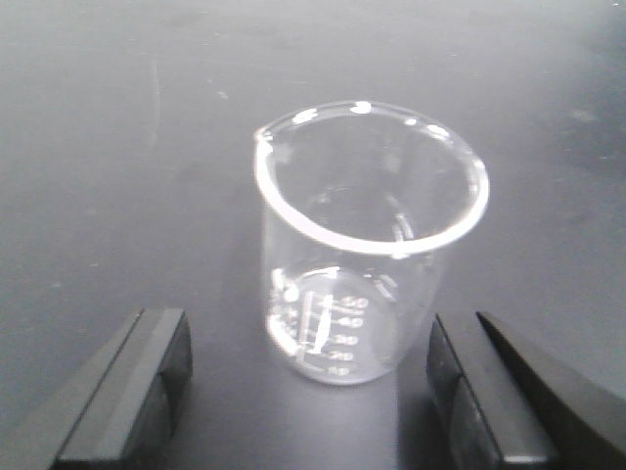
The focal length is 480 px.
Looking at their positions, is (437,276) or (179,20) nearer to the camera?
(437,276)

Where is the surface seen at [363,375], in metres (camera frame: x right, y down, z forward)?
(0.014, 0.042, 0.131)

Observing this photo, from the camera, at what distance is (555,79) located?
0.267m

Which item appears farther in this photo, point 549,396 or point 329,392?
point 329,392

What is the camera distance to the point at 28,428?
74 mm

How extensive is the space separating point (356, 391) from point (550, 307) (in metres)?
0.072

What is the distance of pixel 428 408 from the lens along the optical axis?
0.130m

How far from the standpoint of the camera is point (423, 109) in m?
0.236

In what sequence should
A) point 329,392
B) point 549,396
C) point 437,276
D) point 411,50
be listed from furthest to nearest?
point 411,50 → point 437,276 → point 329,392 → point 549,396

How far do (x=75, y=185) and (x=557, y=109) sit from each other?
22.5 cm

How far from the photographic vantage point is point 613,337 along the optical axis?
15.1 cm

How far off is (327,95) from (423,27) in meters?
0.104

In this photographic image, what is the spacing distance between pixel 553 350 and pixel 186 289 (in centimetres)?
11.3

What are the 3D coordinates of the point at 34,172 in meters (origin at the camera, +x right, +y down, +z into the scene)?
(-0.103, -0.017, 0.182)

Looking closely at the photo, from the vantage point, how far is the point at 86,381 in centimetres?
8.7

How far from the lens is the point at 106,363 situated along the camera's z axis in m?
0.092

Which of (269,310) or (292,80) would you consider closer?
(269,310)

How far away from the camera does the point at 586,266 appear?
0.561 feet

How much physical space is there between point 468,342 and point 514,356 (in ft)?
0.037

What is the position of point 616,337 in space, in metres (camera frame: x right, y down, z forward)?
(0.095, 0.037, 0.151)

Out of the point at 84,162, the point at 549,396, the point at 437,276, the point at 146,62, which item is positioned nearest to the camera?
the point at 549,396

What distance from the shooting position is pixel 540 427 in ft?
0.255

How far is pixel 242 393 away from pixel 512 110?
19.1cm
